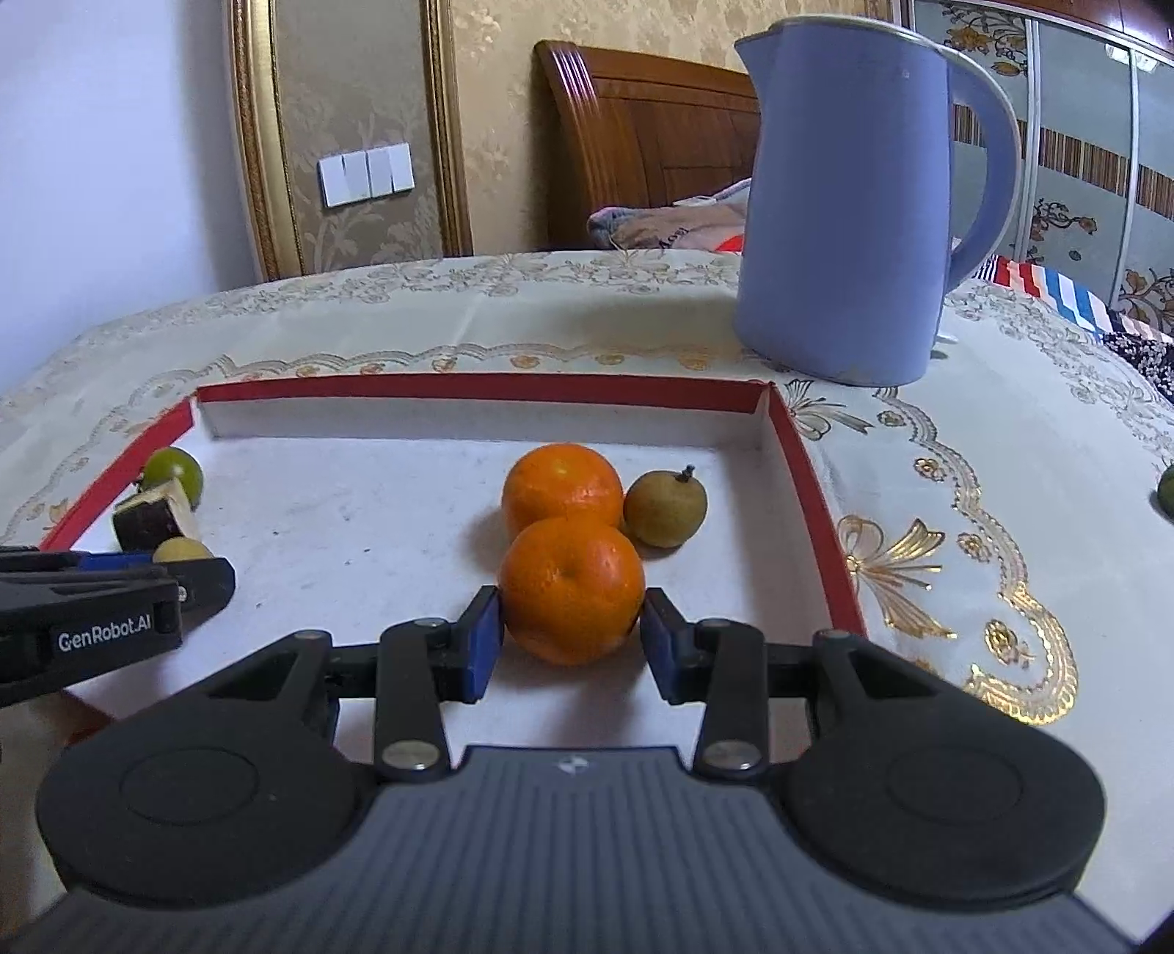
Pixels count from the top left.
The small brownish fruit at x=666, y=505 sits 19.0 centimetres from the camera.
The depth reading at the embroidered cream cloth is 18.6 centimetres.
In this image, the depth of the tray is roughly 23.5 centimetres.
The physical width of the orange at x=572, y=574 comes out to 3.6 centimetres.
